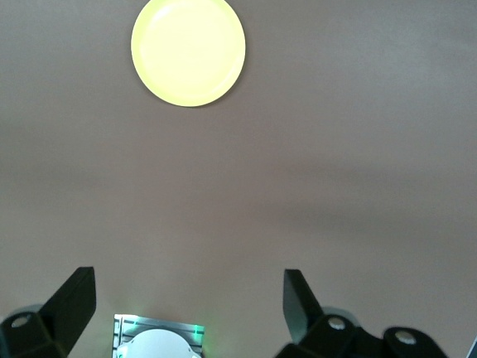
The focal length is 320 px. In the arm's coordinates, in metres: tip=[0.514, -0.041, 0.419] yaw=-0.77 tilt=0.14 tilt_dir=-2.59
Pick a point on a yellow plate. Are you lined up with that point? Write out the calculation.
Yellow plate: pixel (189, 38)
Going straight down, the gripper lands at: (213, 134)
Gap right in the picture ≈ -0.038 m
Gap up in the picture ≈ 0.161 m
Picture right, in the arm's axes = (cos(yaw), sin(yaw)) = (cos(-0.77), sin(-0.77)) = (0.718, -0.696)
Picture up, in the arm's axes = (-sin(yaw), cos(yaw)) = (0.696, 0.718)
Move = gap right × picture right + gap up × picture up = -0.038 × (0.718, -0.696) + 0.161 × (0.696, 0.718) = (0.085, 0.142) m
Target = tip + move = (0.514, -0.041) + (0.085, 0.142) = (0.599, 0.101) m
Distance to move = √(0.085² + 0.142²) = 0.165 m
Lined up (within 0.02 m)? 0.165 ≥ 0.02, so no
